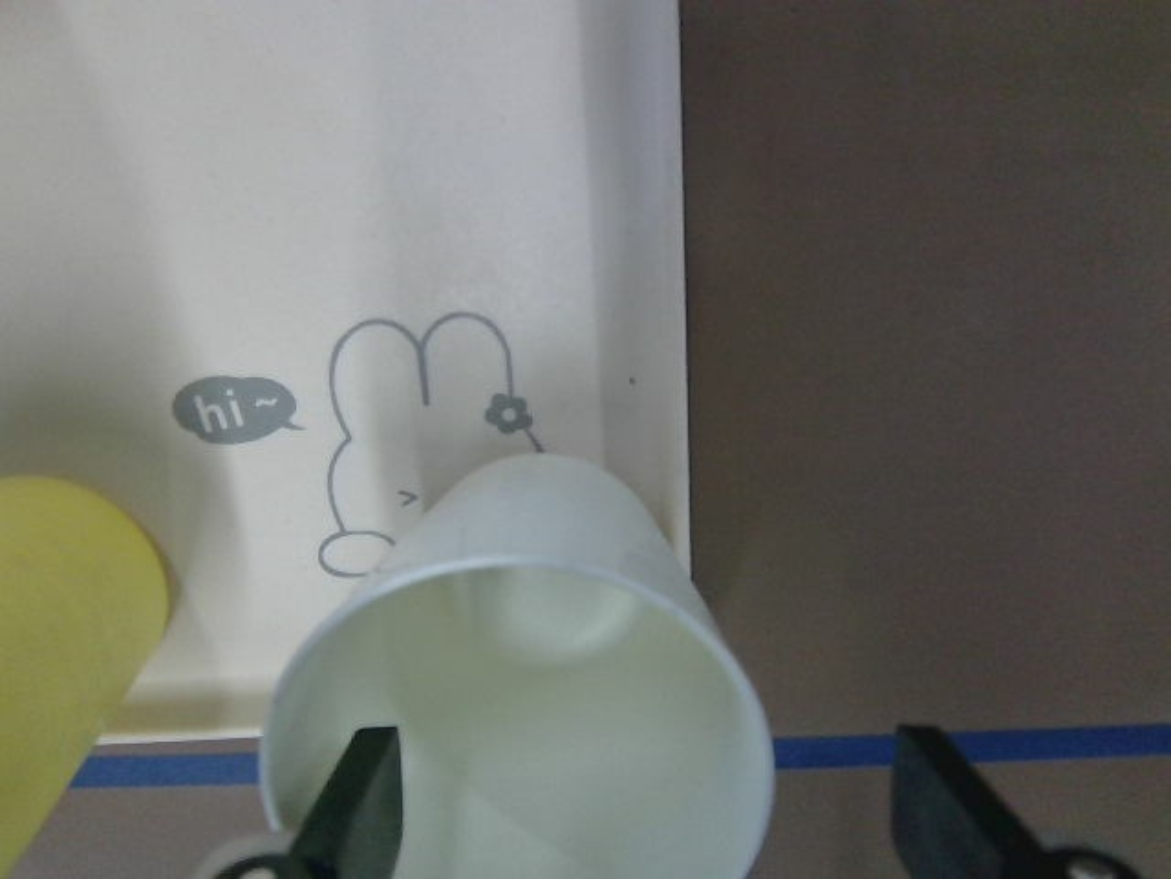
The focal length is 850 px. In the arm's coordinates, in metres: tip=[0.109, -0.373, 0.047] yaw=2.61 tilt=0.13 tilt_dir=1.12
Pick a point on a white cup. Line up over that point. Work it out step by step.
White cup: pixel (542, 654)
Spot straight below the gripper: (652, 720)
Gap right in the image: about -0.025 m
Gap up in the image: about -0.011 m (measured in the arm's xy plane; from this camera angle, the point appears above the landing spot)
Image right, in the arm's axes = (cos(yaw), sin(yaw)) = (cos(2.61), sin(2.61)) = (-0.862, 0.507)
Image up, in the arm's axes = (-sin(yaw), cos(yaw)) = (-0.507, -0.862)
Move = gap right * image right + gap up * image up = -0.025 * (-0.862, 0.507) + (-0.011) * (-0.507, -0.862) = (0.027, -0.003) m
Goal = tip + move = (0.109, -0.373) + (0.027, -0.003) = (0.136, -0.376) m
Length of the move = sqrt(0.027^2 + (-0.003)^2) = 0.027 m
Lined up before the move (within 0.02 m)? 0.027 >= 0.02, so no
